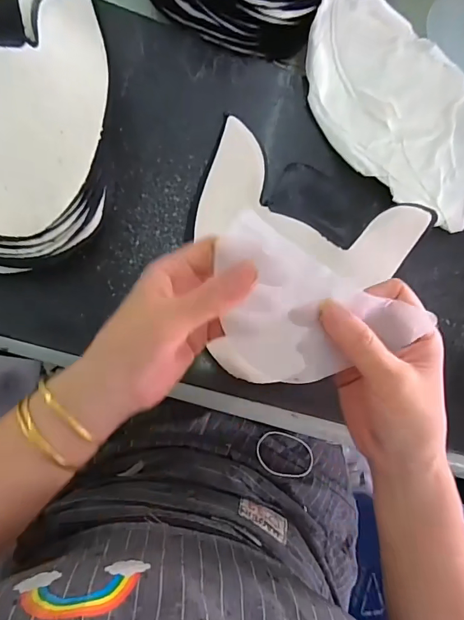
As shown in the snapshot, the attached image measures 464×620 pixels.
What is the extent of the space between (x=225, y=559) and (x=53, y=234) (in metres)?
0.253

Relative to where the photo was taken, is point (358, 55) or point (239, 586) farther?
point (358, 55)

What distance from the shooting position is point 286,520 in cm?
38.5

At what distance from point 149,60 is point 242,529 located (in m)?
0.419

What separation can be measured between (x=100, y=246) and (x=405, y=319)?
24.0 cm

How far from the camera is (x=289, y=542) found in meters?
0.367

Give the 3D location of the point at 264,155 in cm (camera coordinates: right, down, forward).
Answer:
(2.8, -13.5, 37.6)

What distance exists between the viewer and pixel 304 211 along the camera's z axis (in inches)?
14.64

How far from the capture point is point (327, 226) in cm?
37.0

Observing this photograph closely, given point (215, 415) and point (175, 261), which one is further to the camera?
point (215, 415)

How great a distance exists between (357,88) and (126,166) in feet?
0.734

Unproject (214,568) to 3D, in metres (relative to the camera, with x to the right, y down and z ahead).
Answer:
(-0.011, 0.155, 0.231)

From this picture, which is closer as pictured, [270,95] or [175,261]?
[175,261]

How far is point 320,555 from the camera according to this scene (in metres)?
0.389

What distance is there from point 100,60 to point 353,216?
0.242m

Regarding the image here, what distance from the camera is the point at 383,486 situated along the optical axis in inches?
10.11

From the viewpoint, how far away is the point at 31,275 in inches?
12.77

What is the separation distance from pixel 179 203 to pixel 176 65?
125mm

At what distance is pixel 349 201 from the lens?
37.6cm

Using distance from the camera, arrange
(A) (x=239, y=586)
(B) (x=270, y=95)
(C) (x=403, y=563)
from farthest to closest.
(B) (x=270, y=95)
(C) (x=403, y=563)
(A) (x=239, y=586)

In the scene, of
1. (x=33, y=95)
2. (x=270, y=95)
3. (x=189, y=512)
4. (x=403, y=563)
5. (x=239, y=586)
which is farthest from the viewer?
(x=270, y=95)

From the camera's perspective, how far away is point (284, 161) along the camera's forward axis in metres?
0.378

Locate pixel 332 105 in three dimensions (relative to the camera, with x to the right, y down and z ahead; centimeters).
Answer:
(9.0, -18.2, 38.8)
